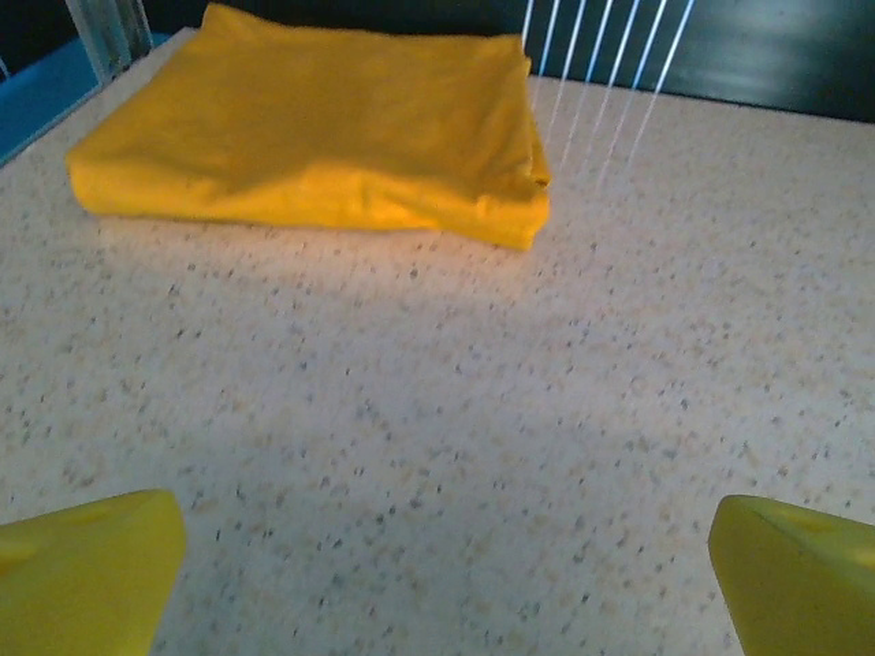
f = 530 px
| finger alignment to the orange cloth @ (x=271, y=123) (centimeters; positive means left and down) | 9, -4 |
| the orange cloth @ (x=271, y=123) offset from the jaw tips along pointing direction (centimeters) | 23 |
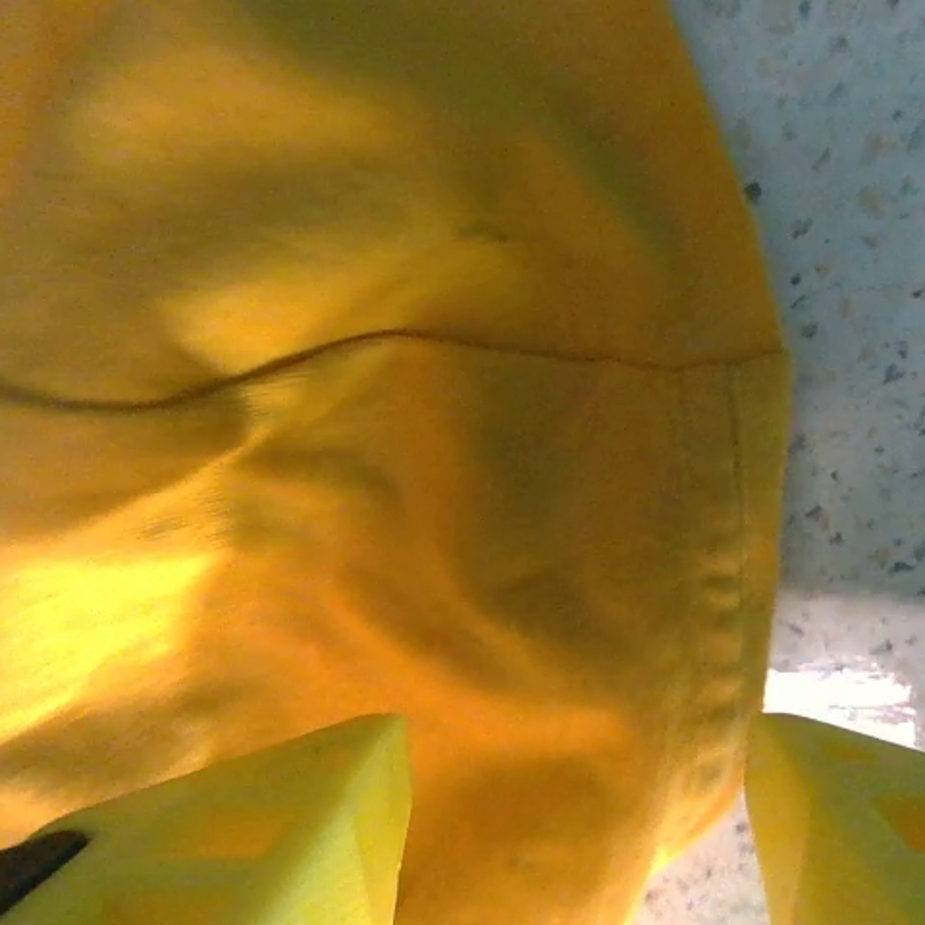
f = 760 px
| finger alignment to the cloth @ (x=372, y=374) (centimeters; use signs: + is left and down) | 3, -4 |
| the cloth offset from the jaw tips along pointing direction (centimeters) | 3 |
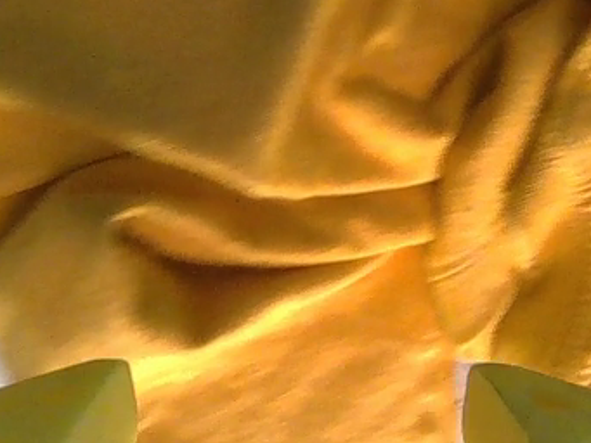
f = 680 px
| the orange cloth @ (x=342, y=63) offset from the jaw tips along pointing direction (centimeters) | 9 |
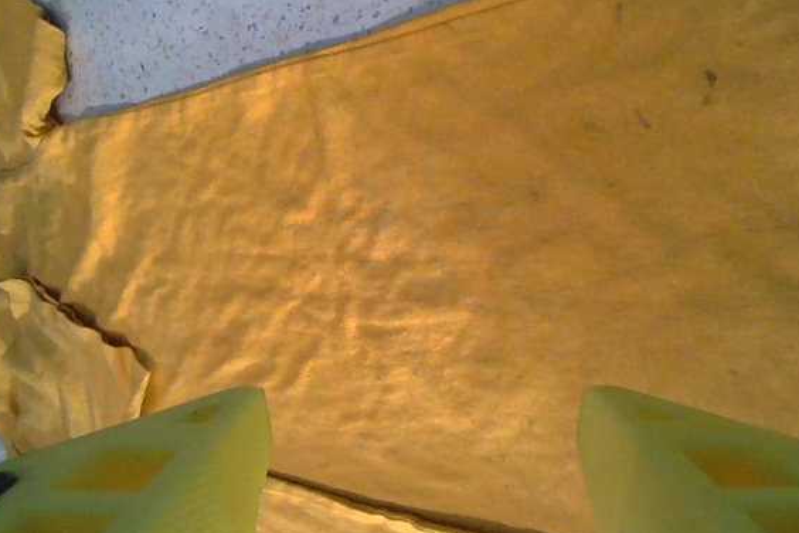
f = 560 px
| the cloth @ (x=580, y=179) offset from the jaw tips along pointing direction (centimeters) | 11 |
